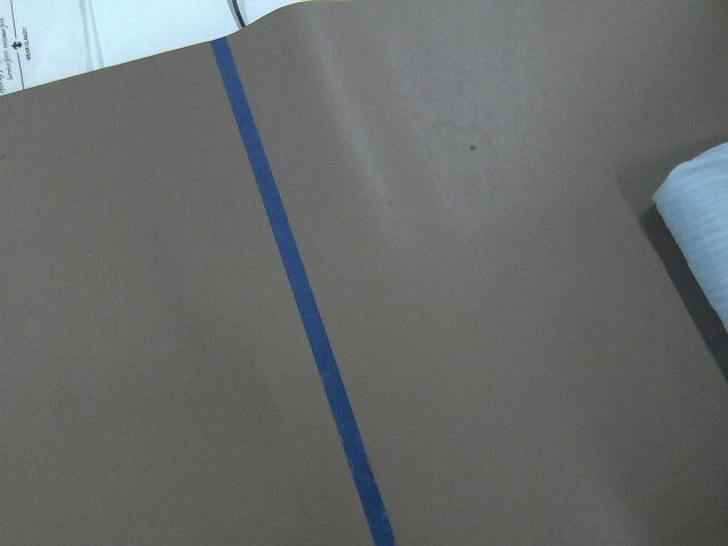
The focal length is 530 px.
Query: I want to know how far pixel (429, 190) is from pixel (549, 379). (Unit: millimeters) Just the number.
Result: 122
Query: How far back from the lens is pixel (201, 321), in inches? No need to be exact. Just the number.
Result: 11
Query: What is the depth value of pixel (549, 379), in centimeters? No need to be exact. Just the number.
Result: 28
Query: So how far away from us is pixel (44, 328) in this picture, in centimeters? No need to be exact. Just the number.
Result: 27
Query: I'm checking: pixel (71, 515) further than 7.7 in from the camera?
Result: Yep.
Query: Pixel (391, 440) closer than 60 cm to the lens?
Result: Yep.
